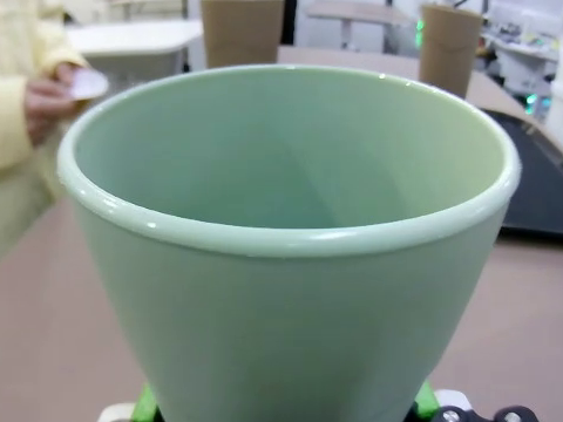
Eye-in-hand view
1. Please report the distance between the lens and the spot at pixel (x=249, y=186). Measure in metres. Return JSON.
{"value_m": 0.119}
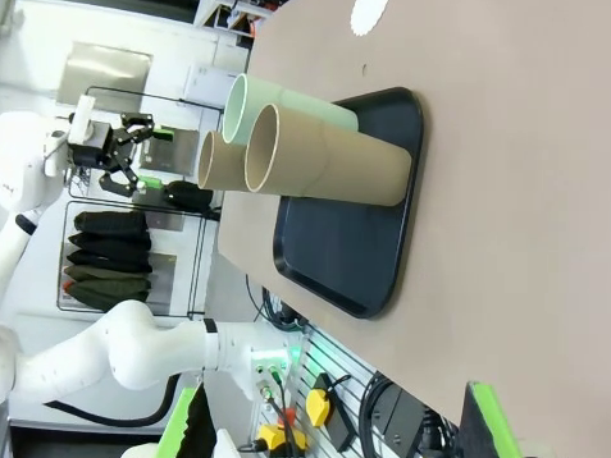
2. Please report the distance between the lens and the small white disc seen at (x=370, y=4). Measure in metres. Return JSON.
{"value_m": 0.606}
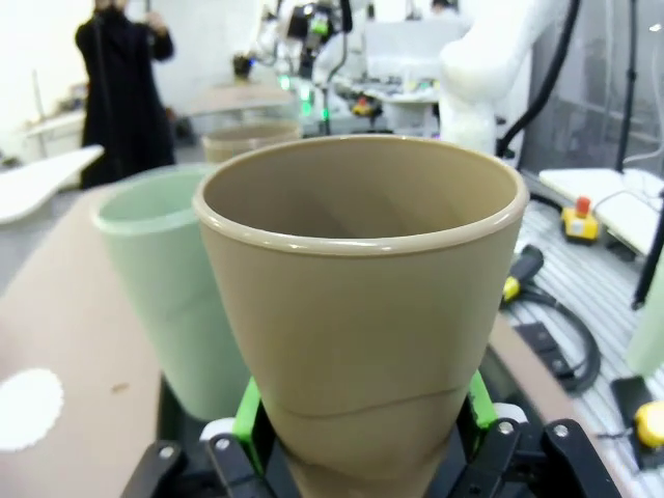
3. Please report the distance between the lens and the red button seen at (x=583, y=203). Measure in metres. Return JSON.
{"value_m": 0.708}
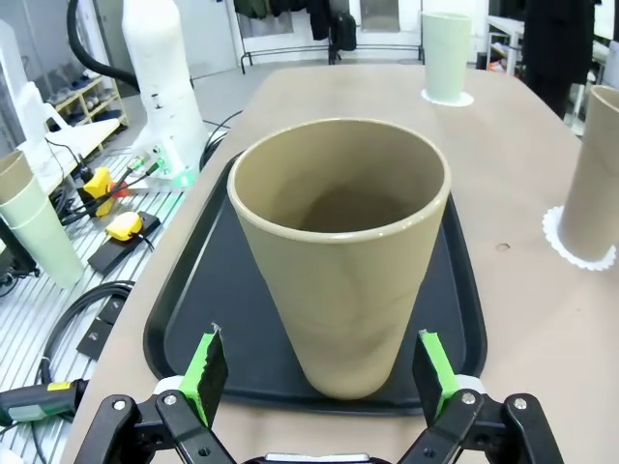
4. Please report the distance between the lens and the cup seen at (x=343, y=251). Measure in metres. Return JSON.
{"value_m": 0.105}
